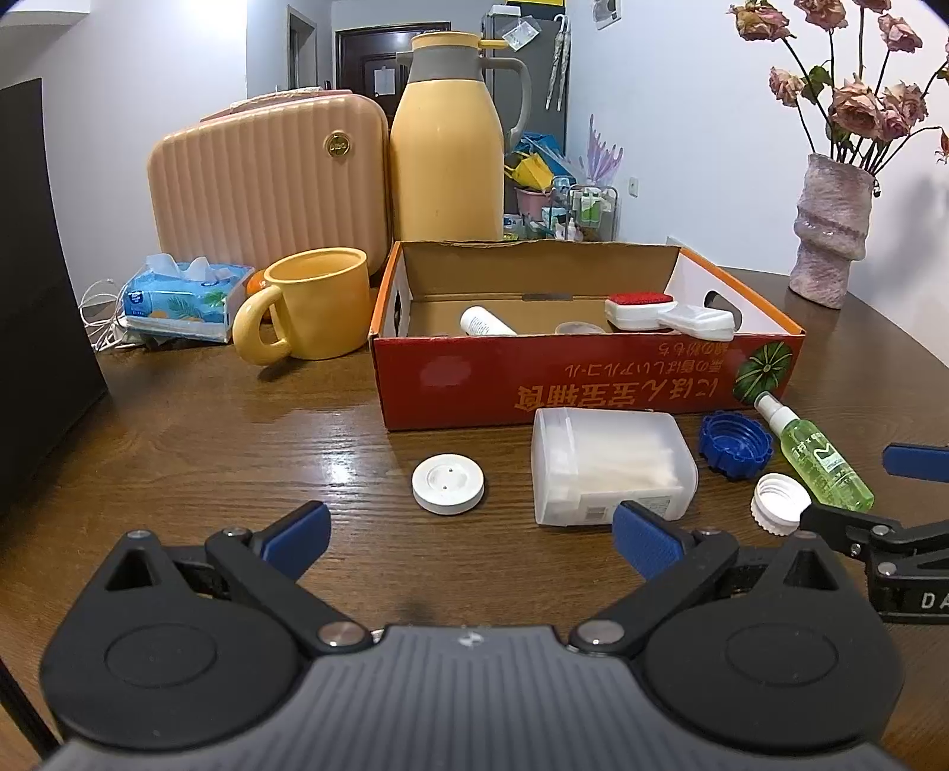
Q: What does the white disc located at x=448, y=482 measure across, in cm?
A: Roughly 4.1 centimeters.
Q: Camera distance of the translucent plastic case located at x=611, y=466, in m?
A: Looks like 0.211 meters.
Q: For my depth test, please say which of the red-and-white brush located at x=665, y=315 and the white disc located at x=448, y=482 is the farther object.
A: Probably the red-and-white brush.
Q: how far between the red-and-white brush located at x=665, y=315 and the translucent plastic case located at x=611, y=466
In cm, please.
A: Just about 14.8 centimeters.
